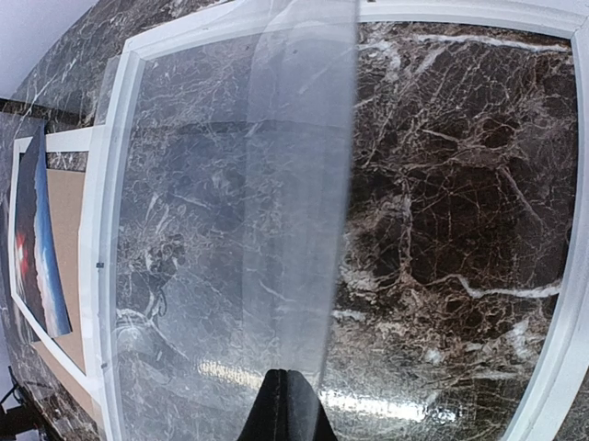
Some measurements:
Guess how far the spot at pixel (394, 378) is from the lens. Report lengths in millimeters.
137 mm.
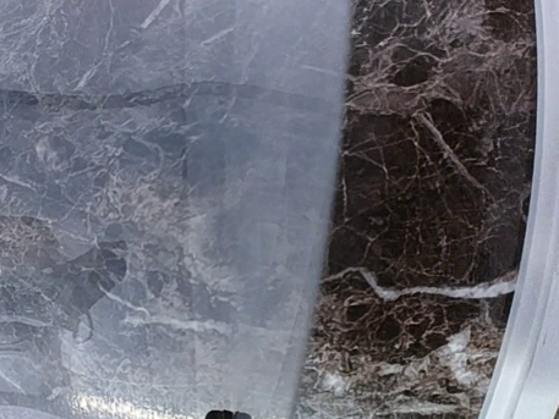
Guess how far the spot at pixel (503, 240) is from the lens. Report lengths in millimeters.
118 mm.
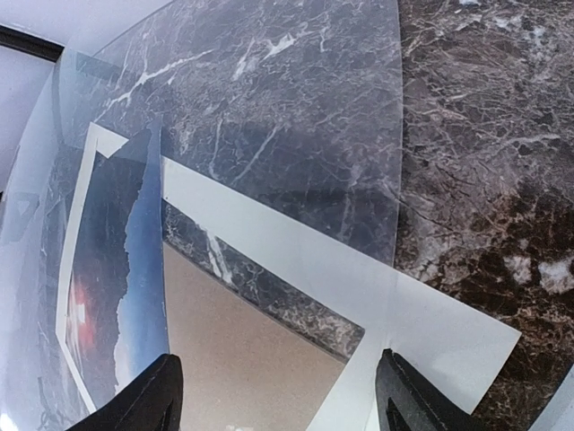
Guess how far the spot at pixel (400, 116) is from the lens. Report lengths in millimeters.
105 mm.
